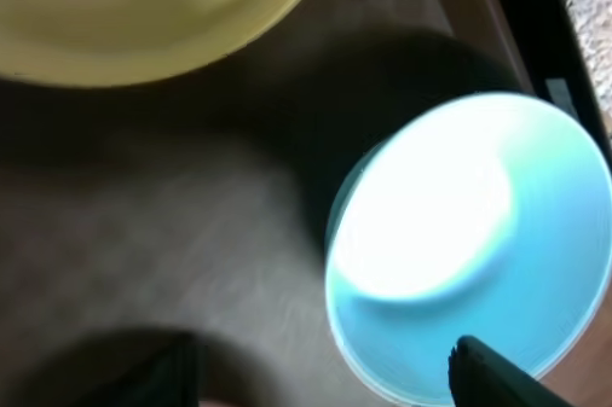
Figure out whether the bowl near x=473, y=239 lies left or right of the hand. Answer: right
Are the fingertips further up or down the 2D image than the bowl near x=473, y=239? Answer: down
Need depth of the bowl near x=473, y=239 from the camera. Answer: about 192 mm
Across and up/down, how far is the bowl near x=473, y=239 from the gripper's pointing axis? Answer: right 72 mm, then down 23 mm
